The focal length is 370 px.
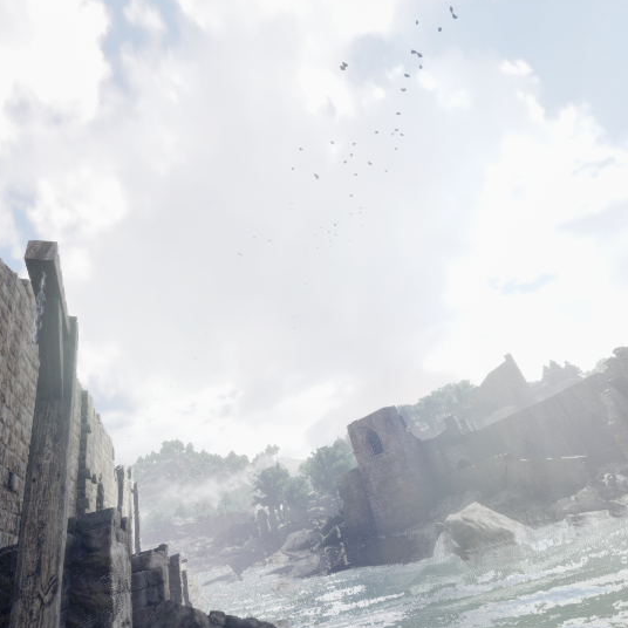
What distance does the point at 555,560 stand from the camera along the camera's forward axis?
63.4ft

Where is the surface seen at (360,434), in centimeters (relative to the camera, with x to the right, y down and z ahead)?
(524, 1374, 4219)

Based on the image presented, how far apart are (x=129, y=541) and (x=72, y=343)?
19.0ft

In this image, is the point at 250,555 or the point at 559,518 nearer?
the point at 559,518

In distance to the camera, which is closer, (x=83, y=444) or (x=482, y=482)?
(x=83, y=444)

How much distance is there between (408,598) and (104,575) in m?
20.9

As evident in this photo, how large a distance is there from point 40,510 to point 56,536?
25 centimetres

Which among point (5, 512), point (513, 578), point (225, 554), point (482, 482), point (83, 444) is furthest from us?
point (225, 554)

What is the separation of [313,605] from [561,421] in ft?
90.7

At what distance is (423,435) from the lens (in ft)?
256

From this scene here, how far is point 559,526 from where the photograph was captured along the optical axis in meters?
21.4

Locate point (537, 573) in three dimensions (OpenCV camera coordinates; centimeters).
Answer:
(1138, 1329, 1889)

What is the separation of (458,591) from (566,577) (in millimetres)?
4966

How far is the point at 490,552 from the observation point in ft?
65.1

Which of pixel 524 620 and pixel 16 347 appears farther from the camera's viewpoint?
pixel 524 620

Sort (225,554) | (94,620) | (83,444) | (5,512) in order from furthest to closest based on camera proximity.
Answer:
(225,554) → (83,444) → (5,512) → (94,620)

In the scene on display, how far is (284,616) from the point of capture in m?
22.1

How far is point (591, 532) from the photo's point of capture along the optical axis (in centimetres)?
1999

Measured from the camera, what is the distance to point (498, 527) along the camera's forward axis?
20.4 meters

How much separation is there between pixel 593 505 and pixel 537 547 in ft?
13.3

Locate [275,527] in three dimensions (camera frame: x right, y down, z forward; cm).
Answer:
(-624, 3525, 6054)

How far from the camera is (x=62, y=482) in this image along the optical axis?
313 centimetres

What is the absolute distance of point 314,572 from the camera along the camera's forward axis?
113 ft
